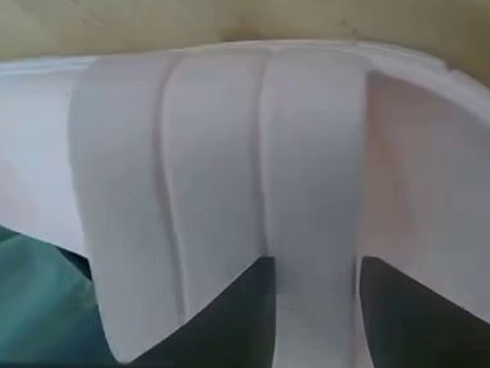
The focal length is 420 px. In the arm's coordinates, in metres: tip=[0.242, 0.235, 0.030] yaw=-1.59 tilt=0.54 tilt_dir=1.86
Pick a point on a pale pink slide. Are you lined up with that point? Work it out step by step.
Pale pink slide: pixel (263, 209)
Spot straight below the gripper: (336, 255)
Error right in the image ≈ -0.022 m
Error up in the image ≈ 0.010 m
Image right, in the arm's axes = (cos(yaw), sin(yaw)) = (cos(-1.59), sin(-1.59)) = (-0.019, -1.000)
Image up, in the arm's axes = (-sin(yaw), cos(yaw)) = (1.000, -0.019)
Move = error right × image right + error up × image up = -0.022 × (-0.019, -1.000) + 0.010 × (1.000, -0.019) = (0.010, 0.022) m
Target = tip + move = (0.242, 0.235) + (0.010, 0.022) = (0.252, 0.257) m
Length of the move = √(0.010² + 0.022²) = 0.024 m
Lined up (within 0.02 m)? 0.024 ≥ 0.02, so no
